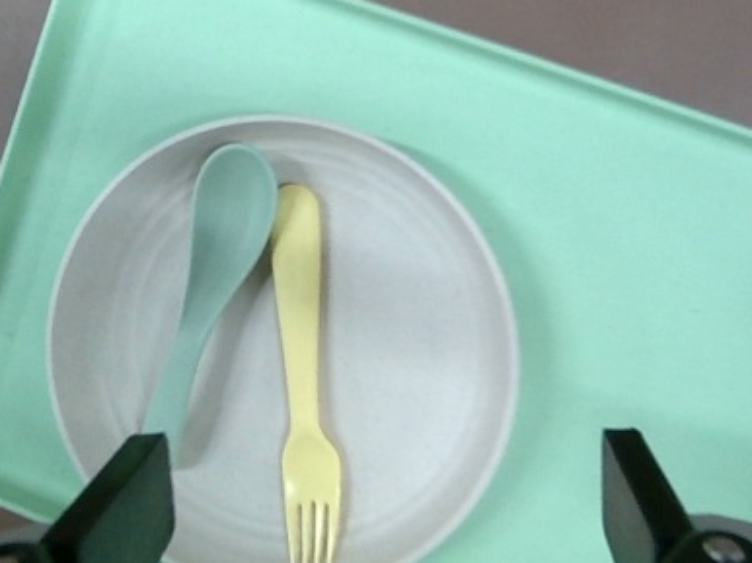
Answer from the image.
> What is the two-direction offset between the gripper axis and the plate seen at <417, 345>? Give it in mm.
4 mm to the right, 32 mm down.
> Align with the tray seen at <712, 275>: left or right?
Right.
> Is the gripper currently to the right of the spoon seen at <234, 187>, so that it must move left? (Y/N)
Y.
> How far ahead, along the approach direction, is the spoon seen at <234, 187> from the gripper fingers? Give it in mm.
156 mm.
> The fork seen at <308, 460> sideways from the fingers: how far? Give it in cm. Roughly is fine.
4 cm to the left.
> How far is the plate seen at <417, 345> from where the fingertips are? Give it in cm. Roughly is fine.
16 cm.
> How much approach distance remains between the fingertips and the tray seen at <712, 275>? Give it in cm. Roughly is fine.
15 cm.
